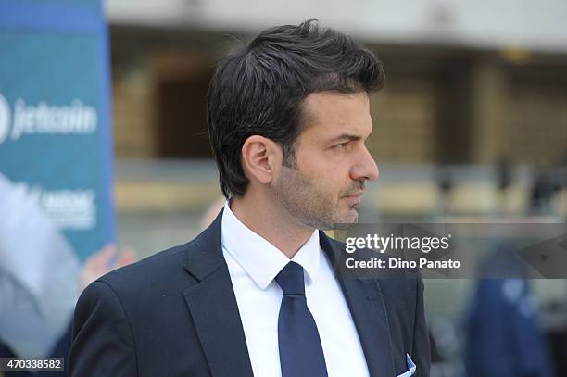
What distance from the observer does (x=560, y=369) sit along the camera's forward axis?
1353 centimetres

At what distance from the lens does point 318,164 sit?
360cm

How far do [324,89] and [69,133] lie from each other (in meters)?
2.42

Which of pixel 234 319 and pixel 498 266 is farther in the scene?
pixel 498 266

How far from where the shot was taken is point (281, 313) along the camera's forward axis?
359 cm

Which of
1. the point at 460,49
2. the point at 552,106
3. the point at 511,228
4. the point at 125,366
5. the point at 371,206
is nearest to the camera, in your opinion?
the point at 125,366

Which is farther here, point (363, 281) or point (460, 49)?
point (460, 49)

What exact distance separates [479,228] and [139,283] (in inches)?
33.3

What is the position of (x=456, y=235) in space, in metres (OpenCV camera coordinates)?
(0.37, 0.10, 3.88)

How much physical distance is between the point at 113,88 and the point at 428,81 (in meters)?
6.68

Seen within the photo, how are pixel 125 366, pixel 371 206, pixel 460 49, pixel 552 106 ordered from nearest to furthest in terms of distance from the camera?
pixel 125 366
pixel 371 206
pixel 460 49
pixel 552 106

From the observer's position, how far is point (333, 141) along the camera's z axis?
3590 mm

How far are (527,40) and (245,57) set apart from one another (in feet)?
76.0

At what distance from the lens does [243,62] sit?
146 inches

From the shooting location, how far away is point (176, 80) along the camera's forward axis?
89.1 ft

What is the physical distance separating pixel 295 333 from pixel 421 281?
484mm

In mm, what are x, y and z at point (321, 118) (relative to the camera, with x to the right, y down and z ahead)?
(74, -139, 3607)

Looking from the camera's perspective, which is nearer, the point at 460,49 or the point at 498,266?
the point at 498,266

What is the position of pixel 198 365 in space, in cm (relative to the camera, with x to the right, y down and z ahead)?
(-16, 33, 337)

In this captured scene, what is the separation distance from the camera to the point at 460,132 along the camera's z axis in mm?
30094

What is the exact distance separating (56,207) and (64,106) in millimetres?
323

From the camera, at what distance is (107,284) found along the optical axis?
11.4ft

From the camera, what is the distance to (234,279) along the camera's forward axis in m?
3.68
